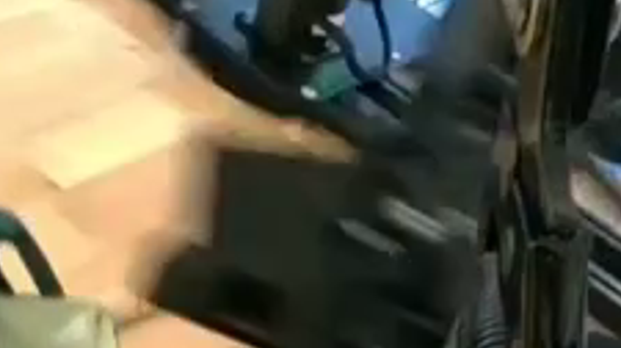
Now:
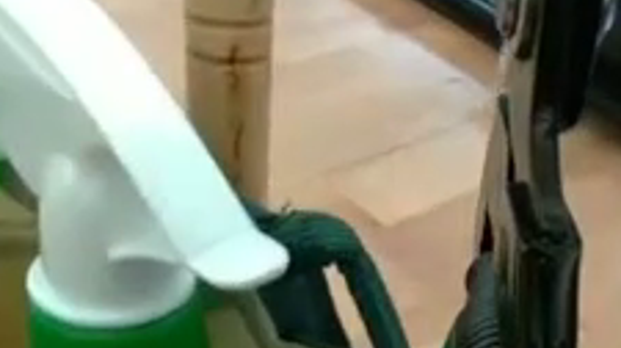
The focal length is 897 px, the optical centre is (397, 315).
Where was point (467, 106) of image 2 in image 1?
[144, 73]
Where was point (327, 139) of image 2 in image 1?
[8, 105]
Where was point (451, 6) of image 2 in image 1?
out of view
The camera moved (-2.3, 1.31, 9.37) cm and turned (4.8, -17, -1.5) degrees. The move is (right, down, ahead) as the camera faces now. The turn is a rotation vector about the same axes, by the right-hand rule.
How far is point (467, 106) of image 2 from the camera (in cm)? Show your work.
Same point in image 1: (144, 73)
Lens distortion: small
Without the rotation = (144, 73) rotated by (-4.8, 17, 1.5) degrees = (424, 157)
Shift in y = 157 − 106 = 51 px
Pixels from centre = 157 − 315 = -158 px
Depth = (focal length × move down − pixels from centre × move ahead) ÷ shift = (897 × 1.31 − (-158) × 9.37) ÷ 51 = (1175.07 − (-1480.46)) ÷ 51 = 2655.53 ÷ 51 = 52.1 cm
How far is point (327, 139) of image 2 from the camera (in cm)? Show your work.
Same point in image 1: (8, 105)
Lens distortion: small
Without the rotation = (8, 105) rotated by (-4.8, 17, 1.5) degrees = (303, 190)
Shift in y = 190 − 139 = 51 px
Pixels from centre = 190 − 315 = -125 px
Depth = (focal length × move down − pixels from centre × move ahead) ÷ shift = (897 × 1.31 − (-125) × 9.37) ÷ 51 = (1175.07 − (-1171.25)) ÷ 51 = 2346.32 ÷ 51 = 46.0 cm
